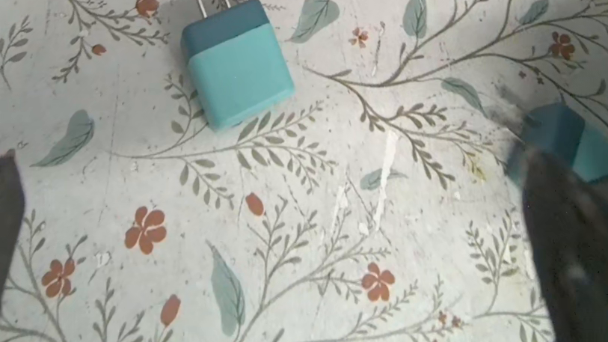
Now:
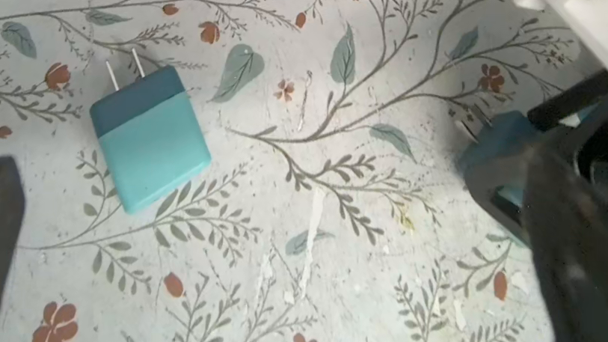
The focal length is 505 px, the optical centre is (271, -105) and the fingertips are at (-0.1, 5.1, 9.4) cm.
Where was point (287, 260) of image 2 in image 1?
[362, 194]
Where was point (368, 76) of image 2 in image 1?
[439, 32]
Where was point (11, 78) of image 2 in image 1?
[105, 2]
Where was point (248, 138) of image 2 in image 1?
[324, 78]
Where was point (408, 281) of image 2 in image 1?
[478, 227]
